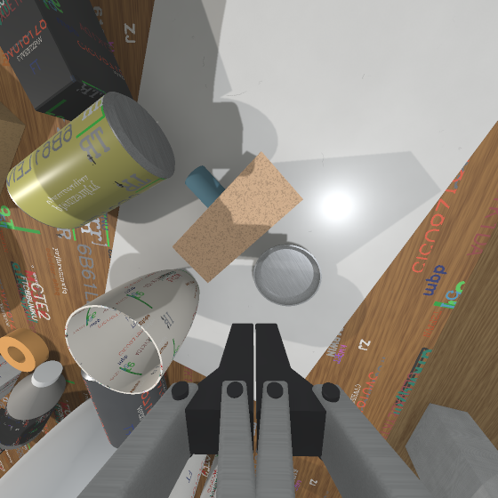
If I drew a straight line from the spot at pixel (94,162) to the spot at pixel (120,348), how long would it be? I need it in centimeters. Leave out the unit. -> 16
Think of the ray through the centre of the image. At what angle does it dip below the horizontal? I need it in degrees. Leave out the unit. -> 70
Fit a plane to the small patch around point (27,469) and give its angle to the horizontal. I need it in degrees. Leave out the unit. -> 89
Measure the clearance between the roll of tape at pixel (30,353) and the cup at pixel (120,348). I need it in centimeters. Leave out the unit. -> 24
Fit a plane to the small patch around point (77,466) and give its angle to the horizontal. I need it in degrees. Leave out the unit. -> 88
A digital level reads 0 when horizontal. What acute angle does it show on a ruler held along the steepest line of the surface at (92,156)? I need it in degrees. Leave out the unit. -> 13
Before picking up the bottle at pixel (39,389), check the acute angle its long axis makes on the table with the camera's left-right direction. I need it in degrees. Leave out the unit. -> 53
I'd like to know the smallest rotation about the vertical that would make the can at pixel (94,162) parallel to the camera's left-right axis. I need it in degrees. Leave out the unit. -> 24
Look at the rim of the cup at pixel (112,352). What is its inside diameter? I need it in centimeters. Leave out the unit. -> 8
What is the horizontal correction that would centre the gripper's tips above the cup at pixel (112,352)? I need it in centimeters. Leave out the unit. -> 12
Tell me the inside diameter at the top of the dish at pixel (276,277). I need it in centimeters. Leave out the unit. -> 6
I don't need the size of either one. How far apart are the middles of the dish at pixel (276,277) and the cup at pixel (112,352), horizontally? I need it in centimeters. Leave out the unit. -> 13
